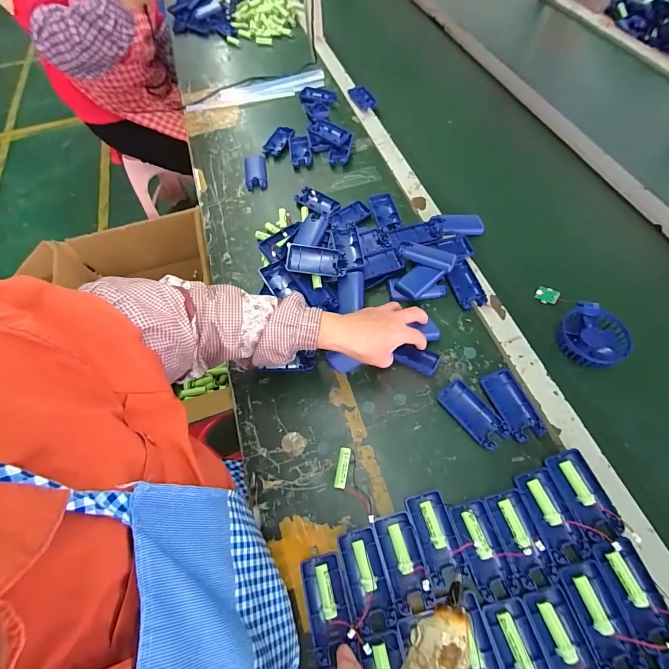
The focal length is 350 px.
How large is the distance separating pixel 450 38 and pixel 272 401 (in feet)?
4.214

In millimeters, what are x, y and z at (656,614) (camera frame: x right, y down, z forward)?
(329, 287, 358)

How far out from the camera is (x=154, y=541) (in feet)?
0.712

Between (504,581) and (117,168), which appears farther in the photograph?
(117,168)

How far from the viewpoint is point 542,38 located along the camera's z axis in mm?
1256

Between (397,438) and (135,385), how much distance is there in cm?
32.4

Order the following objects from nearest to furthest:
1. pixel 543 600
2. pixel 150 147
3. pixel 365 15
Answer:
pixel 543 600, pixel 150 147, pixel 365 15

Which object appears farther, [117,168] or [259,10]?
[117,168]

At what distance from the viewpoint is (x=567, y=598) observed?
1.200ft

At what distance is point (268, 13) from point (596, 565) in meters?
1.532

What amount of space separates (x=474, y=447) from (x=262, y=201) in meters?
0.598

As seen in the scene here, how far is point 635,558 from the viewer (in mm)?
378

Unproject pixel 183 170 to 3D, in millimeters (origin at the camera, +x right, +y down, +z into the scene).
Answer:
(-548, -592, 1265)

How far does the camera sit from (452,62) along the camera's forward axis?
1.122m

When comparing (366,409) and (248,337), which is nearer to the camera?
(248,337)

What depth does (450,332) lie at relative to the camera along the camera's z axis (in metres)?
0.539

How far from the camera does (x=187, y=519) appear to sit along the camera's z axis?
0.812 feet

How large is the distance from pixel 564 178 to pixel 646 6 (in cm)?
73.6

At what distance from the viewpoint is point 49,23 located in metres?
0.783

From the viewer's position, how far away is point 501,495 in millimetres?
418

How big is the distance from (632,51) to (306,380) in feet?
4.423

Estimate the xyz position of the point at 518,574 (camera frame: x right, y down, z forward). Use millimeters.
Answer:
(199, 259, 378)

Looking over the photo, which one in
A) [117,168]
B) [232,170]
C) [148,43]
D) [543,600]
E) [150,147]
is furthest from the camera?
[117,168]
